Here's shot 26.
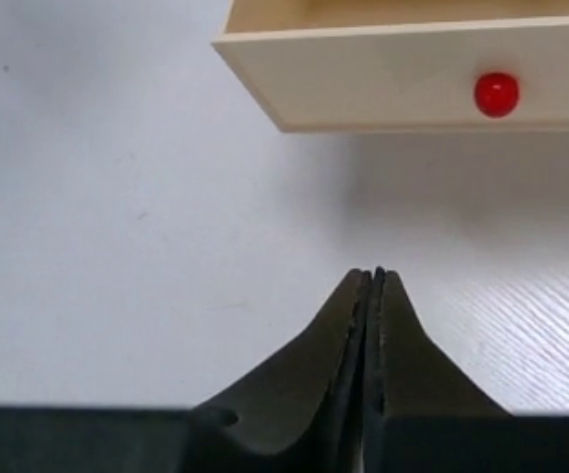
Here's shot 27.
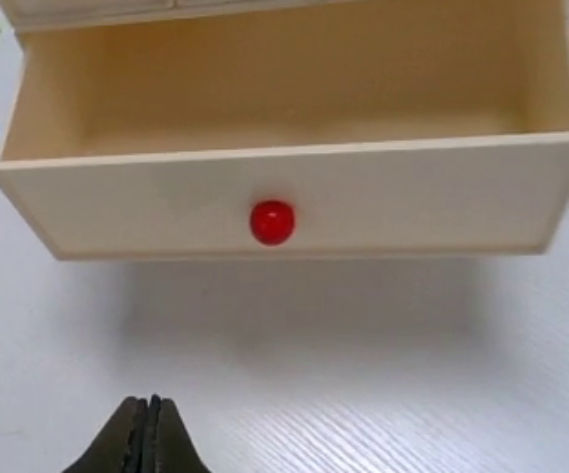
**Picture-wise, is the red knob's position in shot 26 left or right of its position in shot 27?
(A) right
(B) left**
A

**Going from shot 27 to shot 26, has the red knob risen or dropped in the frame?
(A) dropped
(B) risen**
B

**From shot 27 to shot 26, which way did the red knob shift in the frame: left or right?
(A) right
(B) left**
A

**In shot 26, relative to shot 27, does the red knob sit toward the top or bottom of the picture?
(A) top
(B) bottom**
A

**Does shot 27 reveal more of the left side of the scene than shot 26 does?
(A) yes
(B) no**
B

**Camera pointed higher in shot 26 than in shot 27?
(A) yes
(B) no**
B

